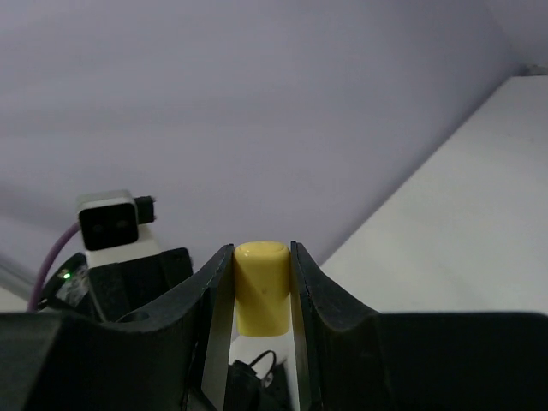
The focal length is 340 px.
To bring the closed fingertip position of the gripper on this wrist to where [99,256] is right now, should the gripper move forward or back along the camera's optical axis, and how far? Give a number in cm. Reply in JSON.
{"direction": "forward", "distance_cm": 11.7}

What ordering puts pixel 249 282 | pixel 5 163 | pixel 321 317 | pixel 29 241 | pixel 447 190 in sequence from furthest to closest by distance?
pixel 29 241 > pixel 5 163 > pixel 447 190 > pixel 249 282 > pixel 321 317

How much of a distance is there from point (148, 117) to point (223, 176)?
184 millimetres

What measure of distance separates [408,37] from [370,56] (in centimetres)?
8.1

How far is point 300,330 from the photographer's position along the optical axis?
8.7cm

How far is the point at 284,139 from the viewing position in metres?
0.69

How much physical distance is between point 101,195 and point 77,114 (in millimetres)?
470

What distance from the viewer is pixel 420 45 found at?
2.160ft

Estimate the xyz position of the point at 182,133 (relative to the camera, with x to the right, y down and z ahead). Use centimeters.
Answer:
(-18.4, -14.8, 67.0)

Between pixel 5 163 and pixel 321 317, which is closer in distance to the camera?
pixel 321 317

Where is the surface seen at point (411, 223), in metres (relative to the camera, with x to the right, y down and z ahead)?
(0.251, 0.029, 0.624)

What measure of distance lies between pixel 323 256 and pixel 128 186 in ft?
1.47

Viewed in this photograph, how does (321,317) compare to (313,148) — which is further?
(313,148)

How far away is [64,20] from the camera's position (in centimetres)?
59.4

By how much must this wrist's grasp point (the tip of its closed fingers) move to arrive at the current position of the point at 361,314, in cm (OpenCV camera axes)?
(2.4, 0.4, -7.6)

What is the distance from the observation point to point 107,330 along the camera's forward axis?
41 millimetres

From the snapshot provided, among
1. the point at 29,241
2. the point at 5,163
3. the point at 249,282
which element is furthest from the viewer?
the point at 29,241

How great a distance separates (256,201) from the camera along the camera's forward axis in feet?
2.39

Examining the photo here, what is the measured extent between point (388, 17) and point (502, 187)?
1.235 ft

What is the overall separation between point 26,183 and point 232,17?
0.52 m

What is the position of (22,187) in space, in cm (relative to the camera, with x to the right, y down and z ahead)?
(-51.1, -4.1, 67.6)

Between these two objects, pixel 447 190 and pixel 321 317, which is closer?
pixel 321 317

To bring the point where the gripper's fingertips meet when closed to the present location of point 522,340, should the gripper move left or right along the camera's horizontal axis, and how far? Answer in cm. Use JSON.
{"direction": "right", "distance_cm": 2.9}

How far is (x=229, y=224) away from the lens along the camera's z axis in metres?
0.74

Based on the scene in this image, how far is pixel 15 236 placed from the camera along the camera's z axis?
706mm

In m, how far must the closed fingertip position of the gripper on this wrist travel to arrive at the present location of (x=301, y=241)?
0.62

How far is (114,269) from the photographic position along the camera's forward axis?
0.821 ft
